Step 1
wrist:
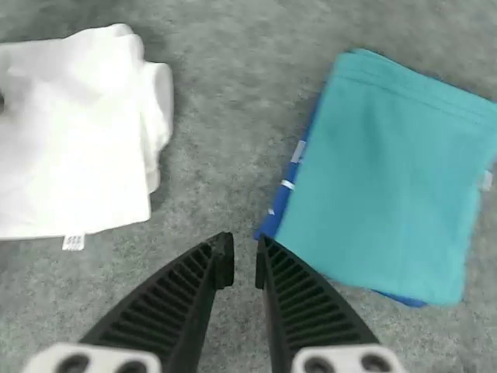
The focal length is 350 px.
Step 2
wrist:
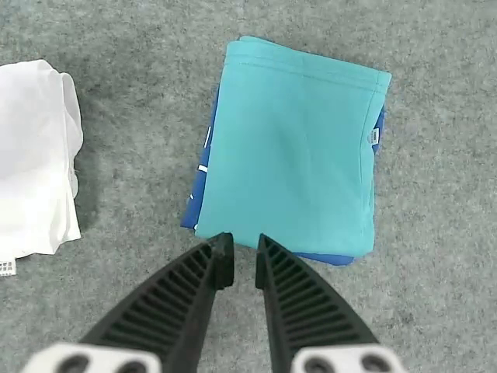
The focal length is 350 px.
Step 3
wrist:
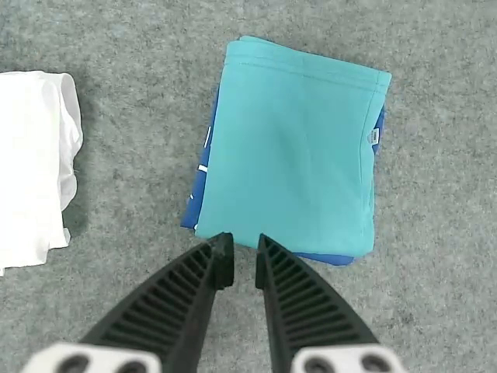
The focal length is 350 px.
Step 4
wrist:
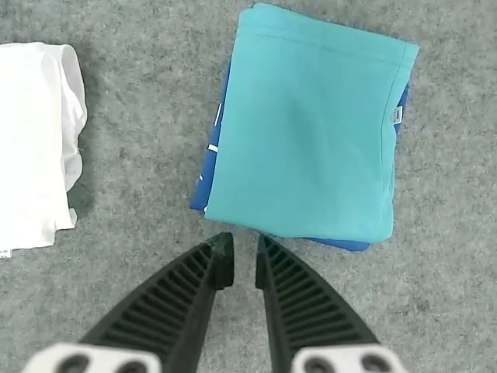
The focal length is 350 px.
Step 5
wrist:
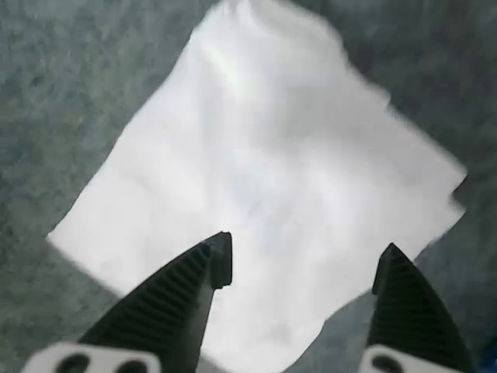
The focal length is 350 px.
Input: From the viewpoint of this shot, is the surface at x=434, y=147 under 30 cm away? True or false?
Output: True.
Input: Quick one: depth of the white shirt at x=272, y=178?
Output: Looking through the camera, the white shirt at x=272, y=178 is about 18.5 cm away.
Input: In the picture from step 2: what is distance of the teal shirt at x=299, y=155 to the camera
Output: Measured from the camera, the teal shirt at x=299, y=155 is 28.7 cm away.
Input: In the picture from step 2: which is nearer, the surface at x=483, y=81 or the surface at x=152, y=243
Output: For the surface at x=483, y=81 versus the surface at x=152, y=243, closer to the camera is the surface at x=152, y=243.
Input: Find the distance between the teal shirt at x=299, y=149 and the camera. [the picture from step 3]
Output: The teal shirt at x=299, y=149 appears at a camera distance of 28.8 cm.
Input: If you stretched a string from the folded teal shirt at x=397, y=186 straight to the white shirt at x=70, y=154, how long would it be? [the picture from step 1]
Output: The folded teal shirt at x=397, y=186 and the white shirt at x=70, y=154 are 25.2 cm apart.
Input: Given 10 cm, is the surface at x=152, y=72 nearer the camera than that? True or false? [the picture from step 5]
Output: False.
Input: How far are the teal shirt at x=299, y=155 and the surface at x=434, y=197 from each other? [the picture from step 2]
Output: The real-world distance between the teal shirt at x=299, y=155 and the surface at x=434, y=197 is approximately 17.1 cm.
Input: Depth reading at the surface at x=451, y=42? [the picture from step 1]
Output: The surface at x=451, y=42 appears at a camera distance of 31.4 cm.
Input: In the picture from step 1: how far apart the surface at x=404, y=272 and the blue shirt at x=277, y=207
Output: The actual distance between the surface at x=404, y=272 and the blue shirt at x=277, y=207 is close to 10.6 cm.
